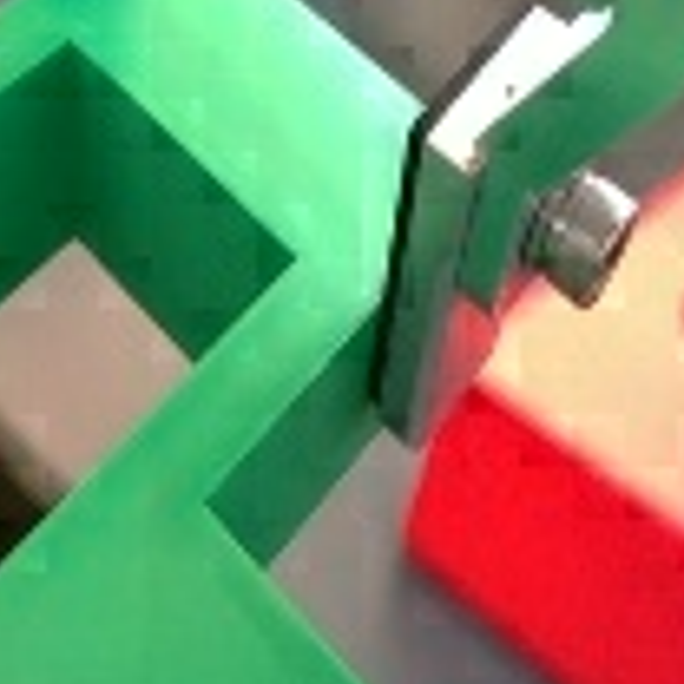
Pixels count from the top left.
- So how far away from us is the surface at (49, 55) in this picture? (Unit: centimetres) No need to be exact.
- Approx. 13 cm
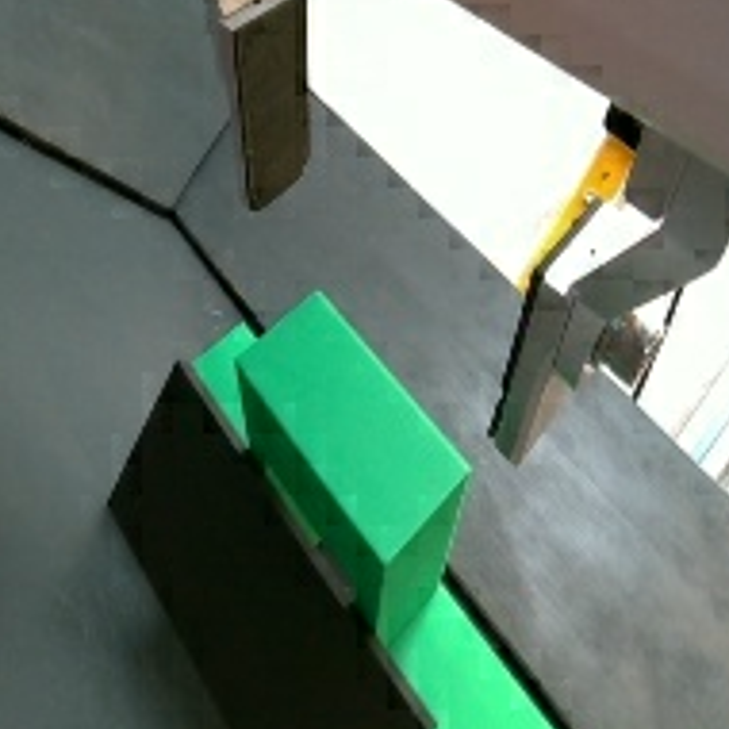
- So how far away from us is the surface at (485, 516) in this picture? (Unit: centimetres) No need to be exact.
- Approx. 41 cm
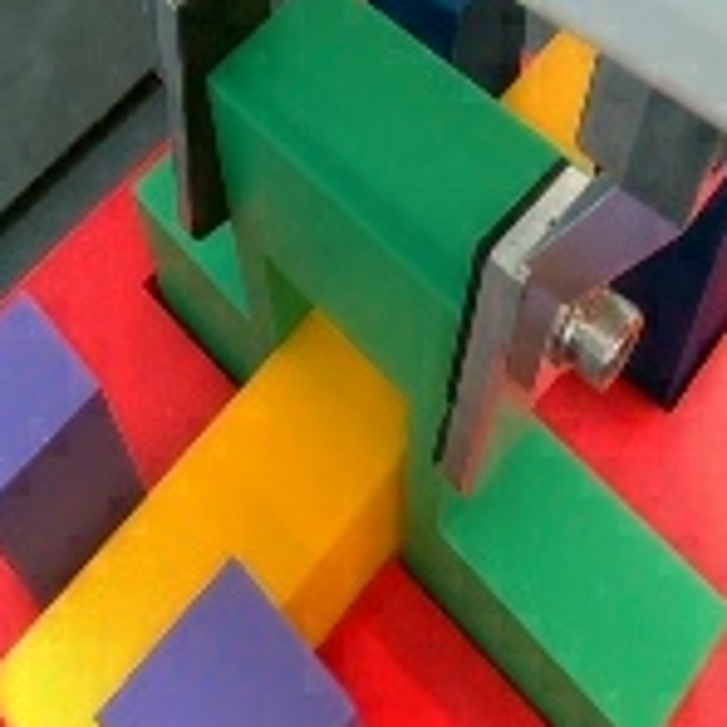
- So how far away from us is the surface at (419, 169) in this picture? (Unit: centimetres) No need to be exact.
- Approx. 14 cm
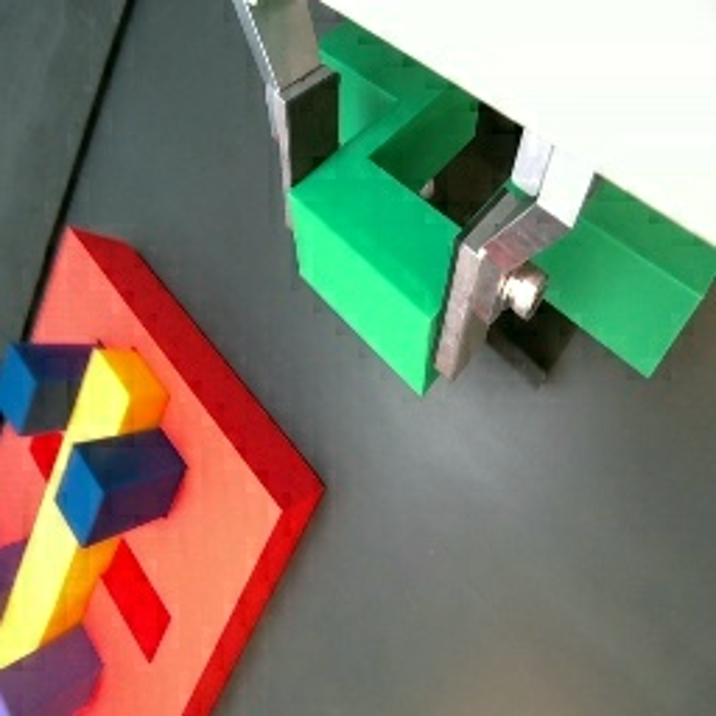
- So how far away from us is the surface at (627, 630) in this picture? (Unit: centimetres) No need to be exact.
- Approx. 22 cm
